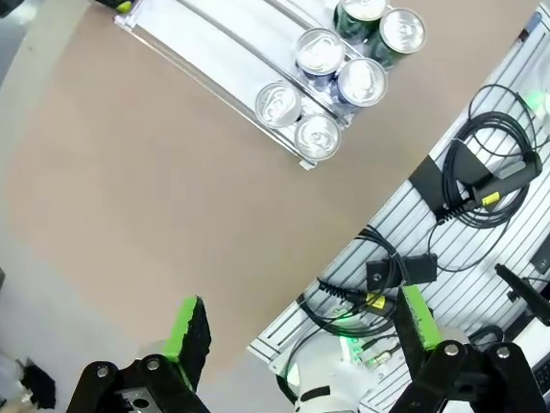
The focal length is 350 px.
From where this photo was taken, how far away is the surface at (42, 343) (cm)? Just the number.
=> 178.2
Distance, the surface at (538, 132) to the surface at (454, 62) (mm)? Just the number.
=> 320
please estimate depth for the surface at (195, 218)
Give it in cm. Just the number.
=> 54.7
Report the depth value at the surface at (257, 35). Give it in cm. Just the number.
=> 45.8
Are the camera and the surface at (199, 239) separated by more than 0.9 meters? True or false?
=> false
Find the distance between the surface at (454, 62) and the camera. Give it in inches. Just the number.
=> 17.5
